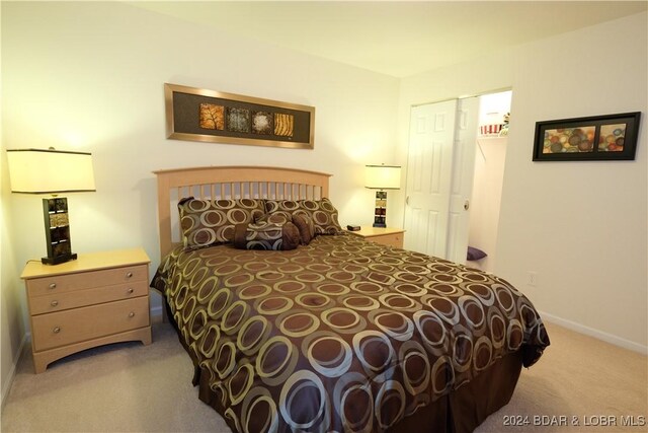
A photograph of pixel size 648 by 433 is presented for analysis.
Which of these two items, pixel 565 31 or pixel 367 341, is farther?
pixel 565 31

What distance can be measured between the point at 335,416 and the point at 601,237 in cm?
269

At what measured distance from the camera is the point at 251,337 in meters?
1.23

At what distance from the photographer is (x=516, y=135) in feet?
9.80

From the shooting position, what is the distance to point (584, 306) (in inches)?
104

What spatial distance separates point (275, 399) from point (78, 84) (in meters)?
2.52

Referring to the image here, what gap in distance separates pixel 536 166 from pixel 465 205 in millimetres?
819

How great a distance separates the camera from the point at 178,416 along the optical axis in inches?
63.6

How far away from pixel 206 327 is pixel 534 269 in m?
2.86

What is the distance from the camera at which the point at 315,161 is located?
349 centimetres

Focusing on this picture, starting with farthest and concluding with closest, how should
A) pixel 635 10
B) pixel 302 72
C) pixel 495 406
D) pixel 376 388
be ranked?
pixel 302 72
pixel 635 10
pixel 495 406
pixel 376 388

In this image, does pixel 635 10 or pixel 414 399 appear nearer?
pixel 414 399

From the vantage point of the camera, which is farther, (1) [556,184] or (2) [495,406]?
(1) [556,184]

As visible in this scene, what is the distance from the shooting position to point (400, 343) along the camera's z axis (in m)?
1.20

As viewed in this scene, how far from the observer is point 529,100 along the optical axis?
2893 millimetres

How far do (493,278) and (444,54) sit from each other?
2.41 meters

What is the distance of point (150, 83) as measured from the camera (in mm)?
2508

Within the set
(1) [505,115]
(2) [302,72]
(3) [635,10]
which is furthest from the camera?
(1) [505,115]

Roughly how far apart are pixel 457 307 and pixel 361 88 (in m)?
2.95

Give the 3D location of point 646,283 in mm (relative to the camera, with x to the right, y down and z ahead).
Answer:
(2365, 490, 2355)

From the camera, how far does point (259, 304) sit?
1.35 metres

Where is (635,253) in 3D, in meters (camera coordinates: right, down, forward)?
(2.32, 0.27, 2.39)

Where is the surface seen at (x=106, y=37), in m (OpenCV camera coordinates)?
(-1.57, -1.29, 2.32)
